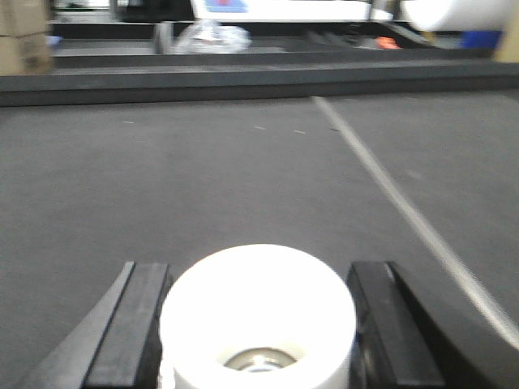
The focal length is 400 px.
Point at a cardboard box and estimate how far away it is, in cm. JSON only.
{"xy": [24, 54], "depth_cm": 94.0}
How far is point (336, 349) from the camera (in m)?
0.088
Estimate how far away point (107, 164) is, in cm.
79.1
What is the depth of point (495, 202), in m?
0.730
